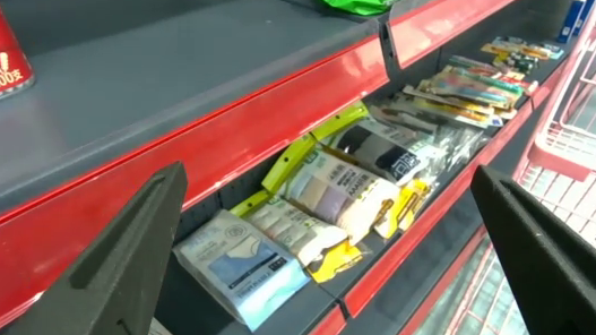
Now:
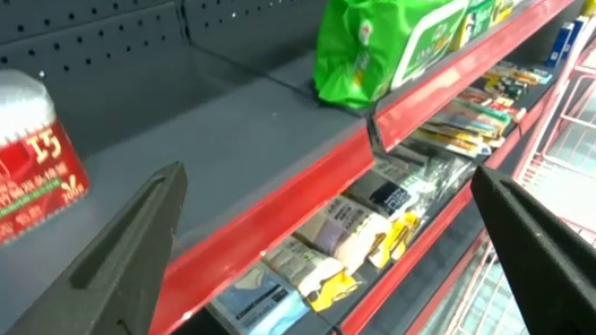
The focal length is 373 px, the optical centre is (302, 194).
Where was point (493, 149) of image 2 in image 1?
[505, 121]
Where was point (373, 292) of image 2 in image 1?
[380, 263]
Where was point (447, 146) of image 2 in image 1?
[456, 117]
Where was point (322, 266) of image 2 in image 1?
[324, 234]
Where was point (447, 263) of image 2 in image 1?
[454, 245]
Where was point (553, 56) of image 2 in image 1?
[565, 31]
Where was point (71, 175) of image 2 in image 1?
[2, 53]
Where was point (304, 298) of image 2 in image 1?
[305, 267]
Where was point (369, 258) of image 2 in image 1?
[374, 228]
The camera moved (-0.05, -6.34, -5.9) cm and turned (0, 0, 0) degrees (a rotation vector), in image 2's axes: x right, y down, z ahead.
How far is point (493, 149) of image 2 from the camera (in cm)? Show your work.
Match in image 1: (505, 121)
Lens distortion: small
Corrected for the turn = (505, 121) rotated by (0, 0, 0) degrees = (505, 121)
Disparity in y = 121 - 149 = -28 px
Pixels from centre = 121 - 194 = -73 px
Depth = (focal length * move down - pixels from centre * move ahead) / disparity = (373 * (-6.34) - (-73) * (-5.9)) / (-28) = (-2364.82 - 430.7) / (-28) = -2795.52 / (-28) = 99.8 cm
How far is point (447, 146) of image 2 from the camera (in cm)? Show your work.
Match in image 1: (456, 117)
Lens distortion: small
Corrected for the turn = (456, 117) rotated by (0, 0, 0) degrees = (456, 117)
Disparity in y = 117 - 146 = -29 px
Pixels from centre = 117 - 194 = -77 px
Depth = (focal length * move down - pixels from centre * move ahead) / disparity = (373 * (-6.34) - (-77) * (-5.9)) / (-29) = (-2364.82 - 454.3) / (-29) = -2819.12 / (-29) = 97.2 cm
